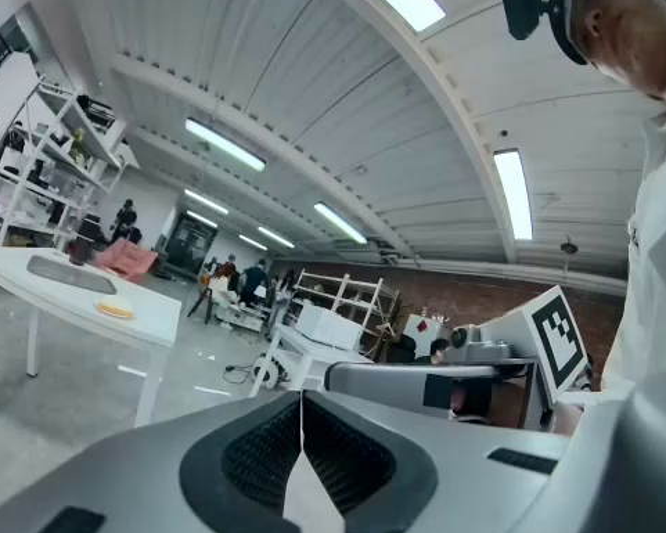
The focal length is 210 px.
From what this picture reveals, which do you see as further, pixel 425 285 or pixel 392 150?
pixel 425 285

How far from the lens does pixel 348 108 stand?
76.10 inches

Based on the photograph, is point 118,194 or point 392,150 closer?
point 392,150

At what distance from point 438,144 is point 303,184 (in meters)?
2.285

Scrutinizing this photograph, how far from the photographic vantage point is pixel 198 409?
1135 millimetres

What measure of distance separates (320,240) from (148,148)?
4781 mm

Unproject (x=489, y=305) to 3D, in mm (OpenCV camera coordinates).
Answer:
(2484, 556, 2965)

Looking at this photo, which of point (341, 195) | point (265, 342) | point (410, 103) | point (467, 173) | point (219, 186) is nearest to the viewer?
point (410, 103)

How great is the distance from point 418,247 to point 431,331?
1860mm

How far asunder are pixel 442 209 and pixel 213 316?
4481 millimetres

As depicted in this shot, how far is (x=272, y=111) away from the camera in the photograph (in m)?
2.169

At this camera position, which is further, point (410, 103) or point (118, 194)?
point (118, 194)

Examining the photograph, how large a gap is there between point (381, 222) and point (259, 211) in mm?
3247

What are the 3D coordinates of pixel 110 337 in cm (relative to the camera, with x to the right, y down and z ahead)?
(-65.8, 20.0, 39.6)

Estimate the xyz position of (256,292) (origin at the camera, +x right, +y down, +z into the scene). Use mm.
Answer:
(-1350, 462, 3539)

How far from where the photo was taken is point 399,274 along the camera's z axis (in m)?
4.447

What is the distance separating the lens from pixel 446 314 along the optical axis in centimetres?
339.1

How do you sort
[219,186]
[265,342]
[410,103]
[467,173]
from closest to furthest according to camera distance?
1. [410,103]
2. [467,173]
3. [265,342]
4. [219,186]

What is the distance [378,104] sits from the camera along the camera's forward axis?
1.788 meters

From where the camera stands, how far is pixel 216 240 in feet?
17.681

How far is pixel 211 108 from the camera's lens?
1981 mm

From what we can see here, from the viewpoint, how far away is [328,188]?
3062mm

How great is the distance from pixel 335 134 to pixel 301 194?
1778 mm
